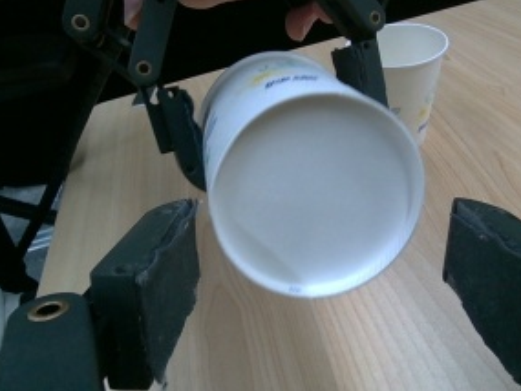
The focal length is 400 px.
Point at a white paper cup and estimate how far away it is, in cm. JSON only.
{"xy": [313, 163], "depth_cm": 9.7}
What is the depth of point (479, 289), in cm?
8.4
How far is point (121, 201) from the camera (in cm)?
33.4
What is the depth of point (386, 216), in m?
0.10
